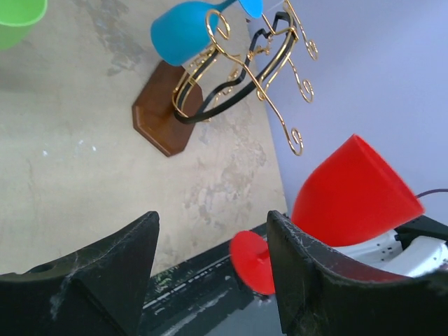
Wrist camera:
Is the green bowl @ 19,14 found to the left or right of the red cup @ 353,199 in this wrist-cam image?
(a) right (b) left
Answer: (b)
Using the green bowl @ 19,14 as the origin, is the red cup up or down along the image's vertical axis?
(a) up (b) down
Answer: (b)
